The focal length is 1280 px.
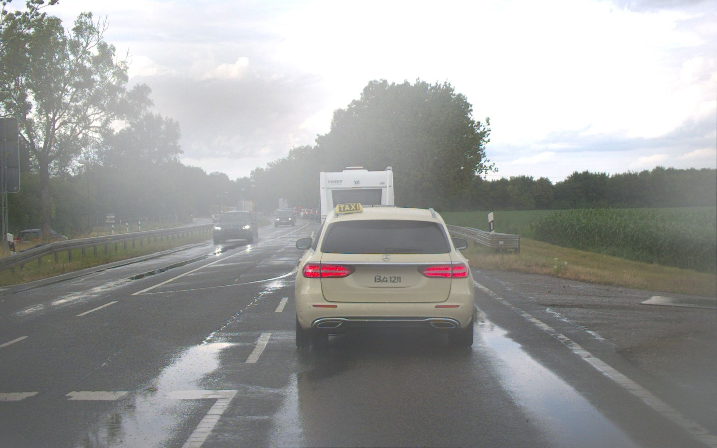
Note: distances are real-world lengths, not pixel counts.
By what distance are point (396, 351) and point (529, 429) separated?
3.67 meters

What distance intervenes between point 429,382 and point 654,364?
224cm

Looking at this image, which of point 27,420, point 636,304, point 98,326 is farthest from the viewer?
point 636,304

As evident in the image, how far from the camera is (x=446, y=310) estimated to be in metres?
12.0

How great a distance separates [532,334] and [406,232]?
10.0ft

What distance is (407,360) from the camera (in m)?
12.4

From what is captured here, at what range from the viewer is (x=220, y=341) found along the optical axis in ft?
46.4

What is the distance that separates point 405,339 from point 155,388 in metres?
2.64

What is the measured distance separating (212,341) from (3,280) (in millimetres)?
16304

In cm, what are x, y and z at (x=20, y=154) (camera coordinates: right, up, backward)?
(-1130, 220, -4311)

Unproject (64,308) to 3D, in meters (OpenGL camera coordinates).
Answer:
(-4.54, -1.37, -19.92)

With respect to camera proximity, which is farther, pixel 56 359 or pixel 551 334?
pixel 551 334

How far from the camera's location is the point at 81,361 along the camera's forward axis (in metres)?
12.5

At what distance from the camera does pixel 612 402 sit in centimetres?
991

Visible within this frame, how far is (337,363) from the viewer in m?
12.4

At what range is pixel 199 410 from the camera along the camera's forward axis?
30.8 ft

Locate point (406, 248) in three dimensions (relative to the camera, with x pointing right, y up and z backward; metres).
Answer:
(0.48, -0.28, -12.27)

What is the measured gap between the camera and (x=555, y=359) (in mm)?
12555

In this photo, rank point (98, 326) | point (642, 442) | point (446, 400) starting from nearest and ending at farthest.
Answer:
point (642, 442) → point (446, 400) → point (98, 326)

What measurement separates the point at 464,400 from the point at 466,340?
92.7 inches

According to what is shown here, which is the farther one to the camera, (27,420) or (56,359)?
(56,359)

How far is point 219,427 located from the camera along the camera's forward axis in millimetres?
8759

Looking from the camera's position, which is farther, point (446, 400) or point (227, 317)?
point (227, 317)
